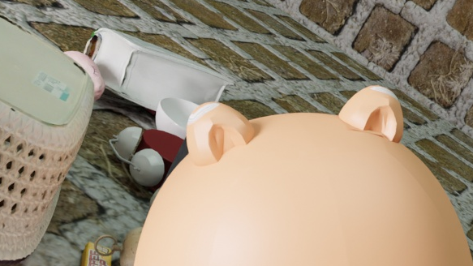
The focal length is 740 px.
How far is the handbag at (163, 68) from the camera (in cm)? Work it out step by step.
Endpoints: (85, 44), (220, 99)
Physical span ≈ 22.0 cm
Span in the image = √((220 - 85)² + (99 - 44)²) = 146 px
Distance = focal length · physical span / span in the image = 740 · 22.0 / 146 = 111.5 cm
